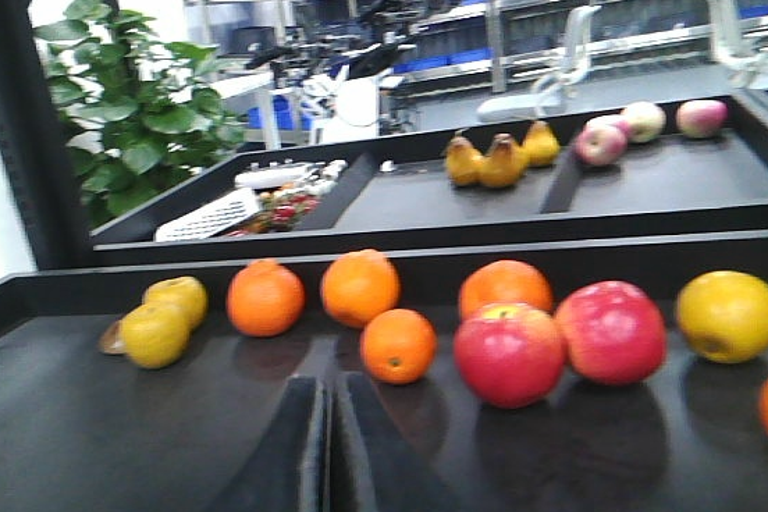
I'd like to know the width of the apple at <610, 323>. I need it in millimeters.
84 millimeters
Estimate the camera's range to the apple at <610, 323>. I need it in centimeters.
59.7 centimeters
